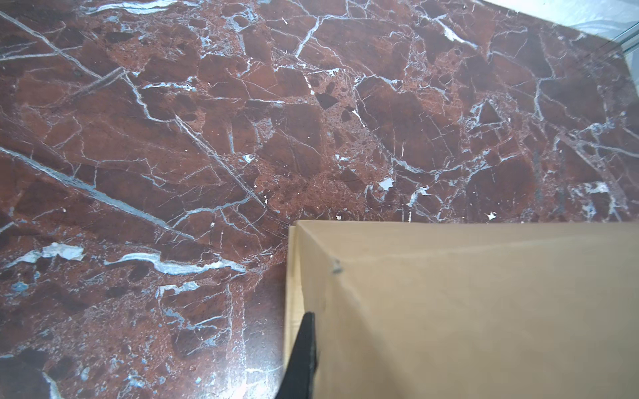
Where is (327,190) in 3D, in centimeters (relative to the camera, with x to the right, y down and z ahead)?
(1.1, -0.9, 27.0)

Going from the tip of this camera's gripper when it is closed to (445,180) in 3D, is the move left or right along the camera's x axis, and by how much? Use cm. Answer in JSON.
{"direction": "right", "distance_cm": 17.5}

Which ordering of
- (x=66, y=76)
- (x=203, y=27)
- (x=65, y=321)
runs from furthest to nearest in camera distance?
(x=203, y=27) > (x=66, y=76) > (x=65, y=321)

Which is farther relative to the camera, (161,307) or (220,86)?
(220,86)

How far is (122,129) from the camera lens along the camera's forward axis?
0.789ft

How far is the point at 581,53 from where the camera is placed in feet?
1.471

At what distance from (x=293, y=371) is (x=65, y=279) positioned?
0.259 m

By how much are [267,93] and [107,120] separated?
17.3cm

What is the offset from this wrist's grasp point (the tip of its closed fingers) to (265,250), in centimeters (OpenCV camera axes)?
(-5.6, 0.1, 14.6)

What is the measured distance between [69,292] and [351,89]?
365 mm

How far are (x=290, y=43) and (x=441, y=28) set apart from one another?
26.8 cm

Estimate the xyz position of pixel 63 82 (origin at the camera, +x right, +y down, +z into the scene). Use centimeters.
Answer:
(-27.4, -11.7, 24.0)

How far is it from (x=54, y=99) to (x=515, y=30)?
70.2 centimetres

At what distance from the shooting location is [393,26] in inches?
14.15

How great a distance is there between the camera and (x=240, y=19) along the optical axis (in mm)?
304

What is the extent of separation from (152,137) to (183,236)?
0.110 metres

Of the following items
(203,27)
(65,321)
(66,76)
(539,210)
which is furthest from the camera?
(539,210)

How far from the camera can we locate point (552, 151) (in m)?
0.365

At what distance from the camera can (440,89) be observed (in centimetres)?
34.7

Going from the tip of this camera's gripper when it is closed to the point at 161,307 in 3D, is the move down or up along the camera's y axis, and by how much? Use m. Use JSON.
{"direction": "down", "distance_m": 0.045}

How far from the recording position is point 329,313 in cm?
6.3

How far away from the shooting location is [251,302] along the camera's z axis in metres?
0.226

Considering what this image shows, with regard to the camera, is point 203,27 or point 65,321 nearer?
point 65,321

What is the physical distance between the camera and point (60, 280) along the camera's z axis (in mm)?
200

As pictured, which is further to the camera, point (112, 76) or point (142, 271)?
point (112, 76)

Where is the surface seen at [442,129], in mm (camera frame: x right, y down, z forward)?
(182, -94, 329)

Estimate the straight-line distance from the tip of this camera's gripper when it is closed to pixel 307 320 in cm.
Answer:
1.0
